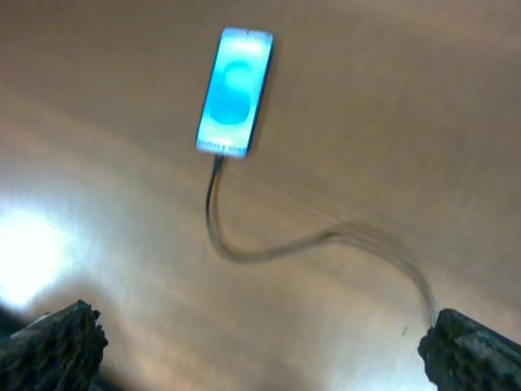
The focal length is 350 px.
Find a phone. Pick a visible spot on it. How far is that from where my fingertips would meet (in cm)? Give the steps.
Where the fingertips would meet: pixel (266, 323), depth ≈ 9.5 cm
Phone: pixel (242, 60), depth ≈ 48.1 cm
Forward = object depth - fingertip depth = 48.1 - 9.5 = 38.6 cm
Right of the fingertips ≈ -3.3 cm
Down from the fingertips ≈ -21.8 cm
Total distance = √(forward² + right² + down²) = √(38.6² + (-3.3)² + (-21.8)²) = 44.5 cm
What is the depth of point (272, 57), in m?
0.480
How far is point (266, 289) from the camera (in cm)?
45.6
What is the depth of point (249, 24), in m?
0.491
